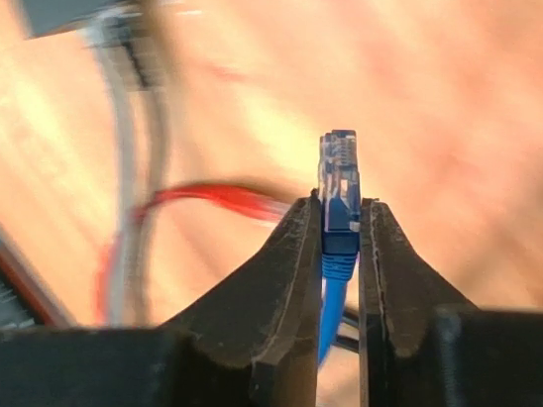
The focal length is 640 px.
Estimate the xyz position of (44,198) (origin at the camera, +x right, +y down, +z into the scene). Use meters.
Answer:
(-0.125, -0.004, 0.371)

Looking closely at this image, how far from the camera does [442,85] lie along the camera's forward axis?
0.218 meters

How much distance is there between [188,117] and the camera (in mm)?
289

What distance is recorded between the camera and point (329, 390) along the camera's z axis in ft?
1.011

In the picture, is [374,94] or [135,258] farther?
[135,258]

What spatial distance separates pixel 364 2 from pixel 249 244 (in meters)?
0.127

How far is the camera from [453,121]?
22.2cm

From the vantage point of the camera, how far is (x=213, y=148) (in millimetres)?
288

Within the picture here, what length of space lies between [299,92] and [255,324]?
0.183 m

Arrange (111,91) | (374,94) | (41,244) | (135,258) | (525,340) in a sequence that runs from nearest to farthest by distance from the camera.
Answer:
(525,340), (374,94), (111,91), (135,258), (41,244)

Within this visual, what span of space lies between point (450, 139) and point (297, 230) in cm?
12.4

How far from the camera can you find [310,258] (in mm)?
108

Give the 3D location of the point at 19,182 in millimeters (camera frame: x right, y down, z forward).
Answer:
(-141, -13, 378)

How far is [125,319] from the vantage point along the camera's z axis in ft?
1.228

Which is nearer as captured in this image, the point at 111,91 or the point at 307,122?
the point at 307,122

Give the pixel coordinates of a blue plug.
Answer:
(339, 177)

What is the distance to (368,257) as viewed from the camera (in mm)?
105

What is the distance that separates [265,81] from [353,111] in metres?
0.041
